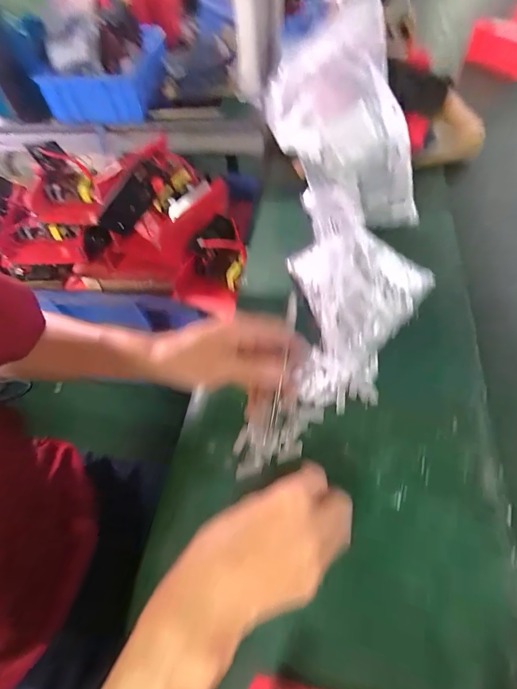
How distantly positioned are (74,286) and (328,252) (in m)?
0.550

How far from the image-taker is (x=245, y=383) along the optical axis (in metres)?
0.312

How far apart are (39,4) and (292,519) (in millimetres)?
1080

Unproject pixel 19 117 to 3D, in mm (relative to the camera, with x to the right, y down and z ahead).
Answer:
(-522, -494, 739)

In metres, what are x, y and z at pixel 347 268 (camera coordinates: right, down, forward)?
(0.099, -0.084, 0.375)

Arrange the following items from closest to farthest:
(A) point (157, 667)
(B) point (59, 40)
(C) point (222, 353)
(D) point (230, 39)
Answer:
(A) point (157, 667) → (C) point (222, 353) → (B) point (59, 40) → (D) point (230, 39)

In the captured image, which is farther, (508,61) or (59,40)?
(508,61)

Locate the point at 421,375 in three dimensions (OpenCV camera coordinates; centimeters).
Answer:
(20.5, 3.9, 42.6)

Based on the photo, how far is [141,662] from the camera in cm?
19.2

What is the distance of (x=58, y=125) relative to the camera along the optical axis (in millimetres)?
738

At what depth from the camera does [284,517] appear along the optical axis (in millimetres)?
235

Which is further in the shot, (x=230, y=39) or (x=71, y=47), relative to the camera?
(x=230, y=39)

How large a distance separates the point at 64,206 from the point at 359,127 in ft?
1.786

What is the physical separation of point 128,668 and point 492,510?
301 mm

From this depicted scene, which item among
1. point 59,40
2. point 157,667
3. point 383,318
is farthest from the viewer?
point 59,40

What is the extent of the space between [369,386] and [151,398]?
108.5 centimetres

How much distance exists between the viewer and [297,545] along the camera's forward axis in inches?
8.87

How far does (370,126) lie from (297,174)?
0.179m

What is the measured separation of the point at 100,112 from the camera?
693mm

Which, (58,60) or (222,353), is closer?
(222,353)

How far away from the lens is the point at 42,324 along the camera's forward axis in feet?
1.153

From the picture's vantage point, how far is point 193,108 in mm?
731

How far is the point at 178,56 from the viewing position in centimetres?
85.9
